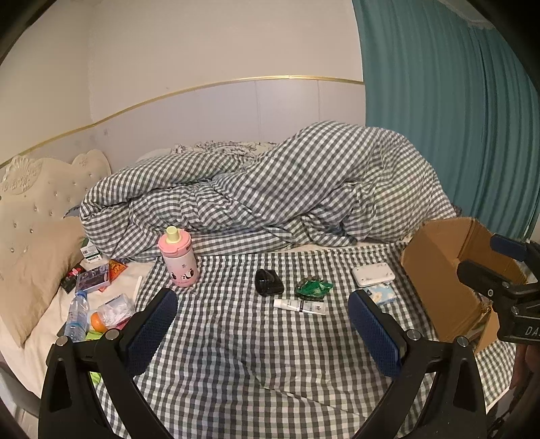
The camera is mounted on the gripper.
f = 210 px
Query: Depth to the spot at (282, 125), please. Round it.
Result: Roughly 1.20 m.
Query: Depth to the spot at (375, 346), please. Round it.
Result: Roughly 0.07 m.
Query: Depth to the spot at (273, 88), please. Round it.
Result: Roughly 1.07 m.
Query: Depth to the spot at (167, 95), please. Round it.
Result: Roughly 1.07 m.
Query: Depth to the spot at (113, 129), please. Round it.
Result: Roughly 1.16 m.
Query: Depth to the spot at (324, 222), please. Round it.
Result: Roughly 0.59 m.
